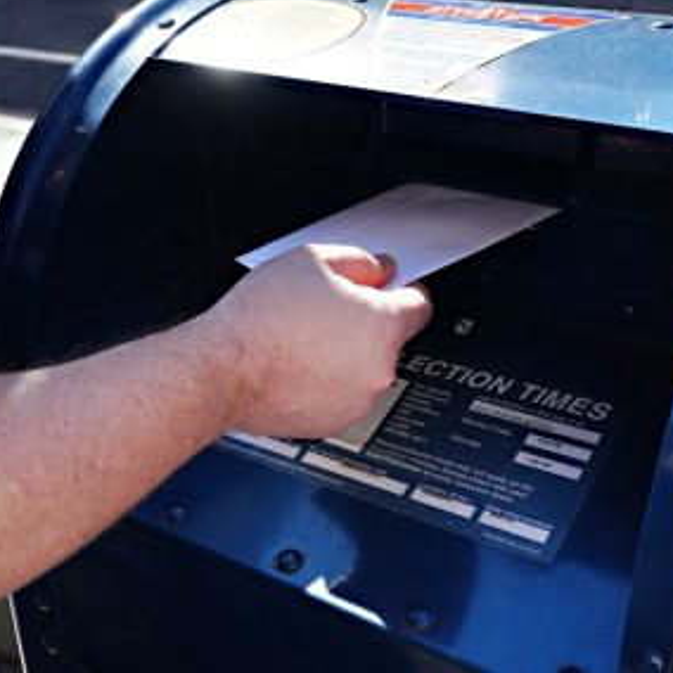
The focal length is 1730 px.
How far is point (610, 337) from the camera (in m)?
1.091
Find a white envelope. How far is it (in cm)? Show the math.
Position in the image: (415, 228)
Opposite edges: (238, 259), (558, 209)
Span in pixels = sqrt((558 - 238)**2 + (259 - 209)**2) = 324 px
True span ~ 19.9 cm
Distance = focal length * true span / span in pixels = 1730 * 19.9 / 324 = 106.3 cm
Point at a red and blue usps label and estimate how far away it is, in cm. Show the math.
Position in the image: (494, 15)
Opposite edges: (387, 8), (619, 17)
Span in pixels = sqrt((619 - 387)**2 + (17 - 8)**2) = 232 px
True span ~ 14.6 cm
Distance = focal length * true span / span in pixels = 1730 * 14.6 / 232 = 108.9 cm
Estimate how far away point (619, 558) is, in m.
0.968
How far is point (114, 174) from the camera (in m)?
1.111
